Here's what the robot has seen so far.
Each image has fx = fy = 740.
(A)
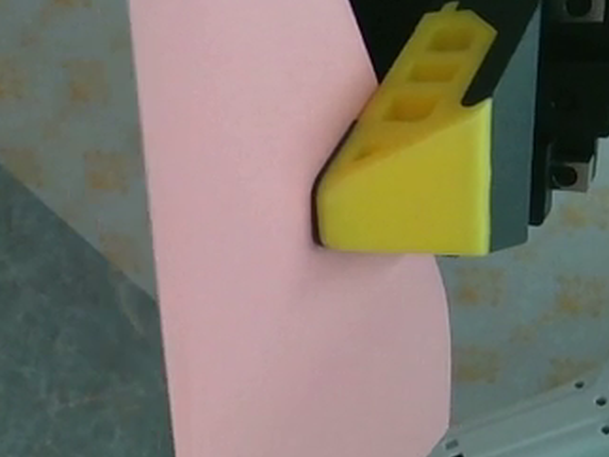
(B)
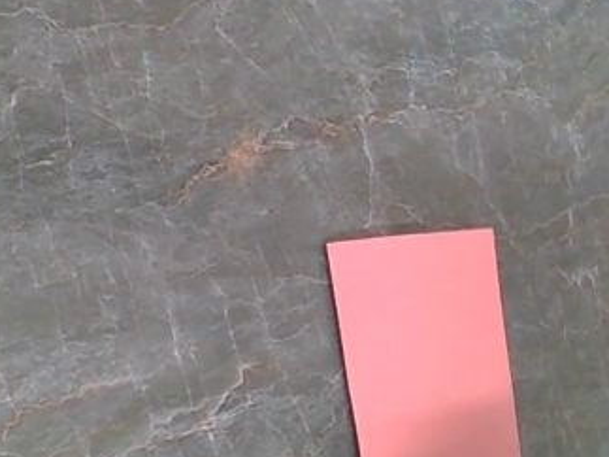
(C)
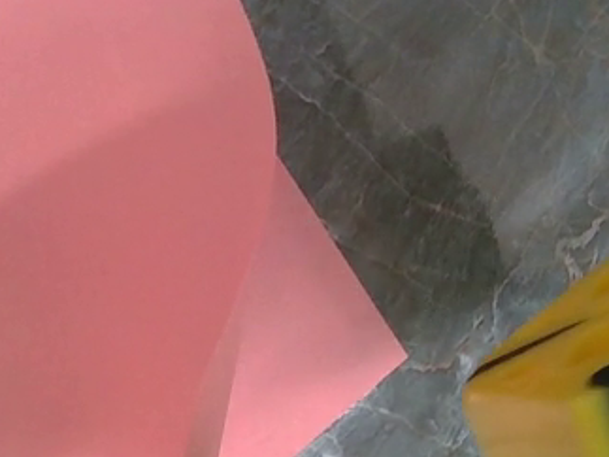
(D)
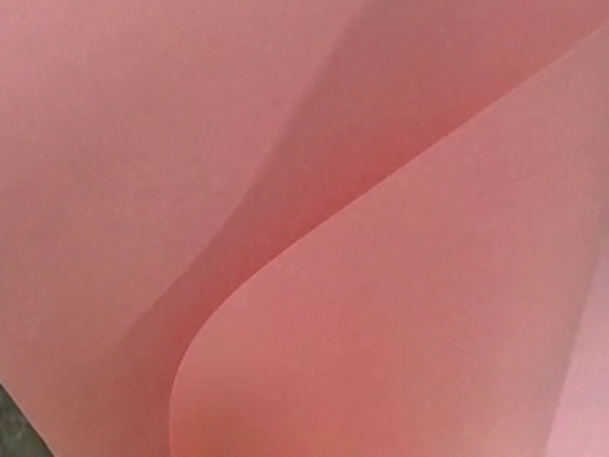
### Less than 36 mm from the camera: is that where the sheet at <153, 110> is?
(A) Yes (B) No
B

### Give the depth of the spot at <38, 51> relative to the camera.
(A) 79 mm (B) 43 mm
A

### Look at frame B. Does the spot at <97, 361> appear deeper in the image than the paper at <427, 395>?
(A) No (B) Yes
A

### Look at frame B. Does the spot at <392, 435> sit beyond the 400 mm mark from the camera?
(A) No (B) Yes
A

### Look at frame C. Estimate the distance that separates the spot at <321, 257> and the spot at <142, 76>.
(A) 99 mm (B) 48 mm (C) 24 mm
B

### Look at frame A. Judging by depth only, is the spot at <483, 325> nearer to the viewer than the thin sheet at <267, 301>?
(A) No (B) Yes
A

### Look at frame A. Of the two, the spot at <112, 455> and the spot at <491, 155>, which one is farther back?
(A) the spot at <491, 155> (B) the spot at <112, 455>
B

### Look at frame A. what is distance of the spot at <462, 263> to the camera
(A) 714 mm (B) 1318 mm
A

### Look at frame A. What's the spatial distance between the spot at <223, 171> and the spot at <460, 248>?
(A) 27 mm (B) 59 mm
B

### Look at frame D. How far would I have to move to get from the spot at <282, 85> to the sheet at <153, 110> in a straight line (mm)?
15 mm

